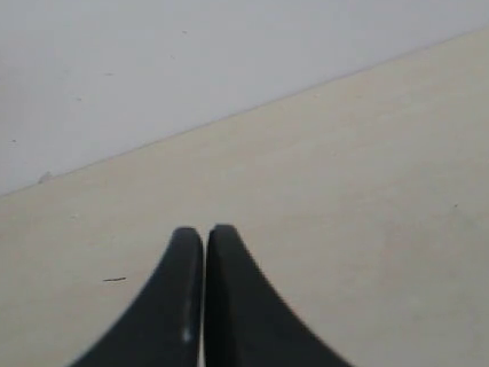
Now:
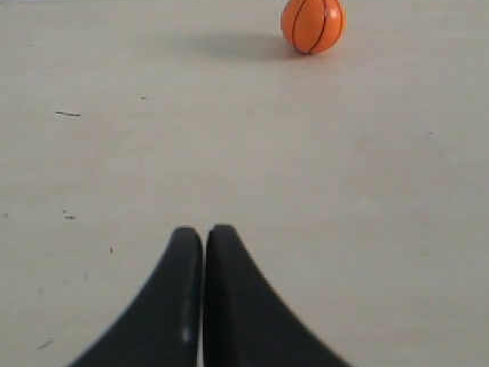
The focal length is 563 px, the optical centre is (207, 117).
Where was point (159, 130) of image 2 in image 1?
hidden
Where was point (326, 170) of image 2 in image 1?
[363, 272]
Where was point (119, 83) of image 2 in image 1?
[155, 234]
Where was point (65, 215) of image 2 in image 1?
out of view
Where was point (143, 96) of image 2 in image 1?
hidden
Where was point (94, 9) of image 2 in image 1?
[121, 166]
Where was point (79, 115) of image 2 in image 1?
[125, 278]
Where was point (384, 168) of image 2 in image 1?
[417, 254]
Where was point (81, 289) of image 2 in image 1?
out of view
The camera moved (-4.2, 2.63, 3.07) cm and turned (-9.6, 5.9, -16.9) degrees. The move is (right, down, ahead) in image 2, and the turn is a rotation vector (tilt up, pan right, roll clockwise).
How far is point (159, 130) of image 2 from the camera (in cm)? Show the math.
In image 1: hidden, so can't triangulate
Depth by eye ≈ 45.0 cm
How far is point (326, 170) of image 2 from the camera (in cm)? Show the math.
In image 1: (363, 272)
Lens distortion: small
With the camera's turn undone = (363, 272) rotated by (9.6, -5.9, 16.9) degrees = (263, 201)
Shift in x = 263 − 326 = -63 px
Pixels from centre = 263 − 207 = 56 px
Depth = (focal length × move right − pixels from centre × move ahead) / shift = (563 × (-4.2) − 56 × 3.07) / (-63) = (-2364.6 − 171.92) / (-63) = -2536.52 / (-63) = 40.3 cm
